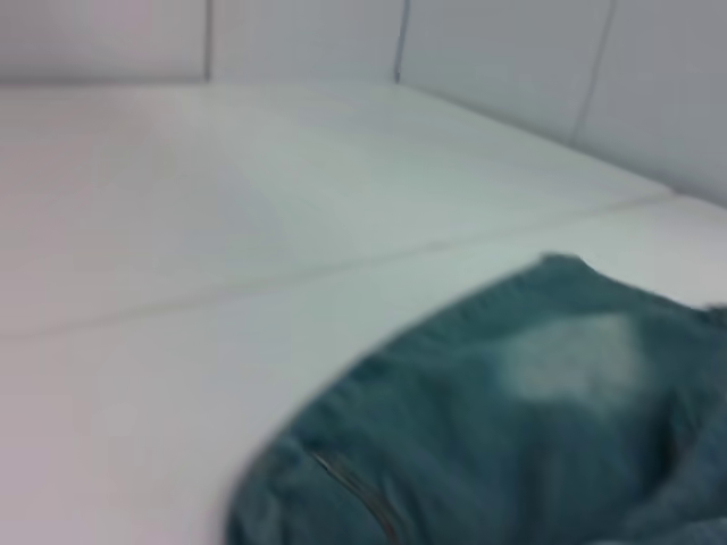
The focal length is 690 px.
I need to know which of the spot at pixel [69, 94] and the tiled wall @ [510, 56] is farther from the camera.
The farther one is the tiled wall @ [510, 56].

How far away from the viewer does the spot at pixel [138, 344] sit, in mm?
Looks like 438 millimetres.

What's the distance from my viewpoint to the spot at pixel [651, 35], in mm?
It's roughly 977 millimetres from the lens.

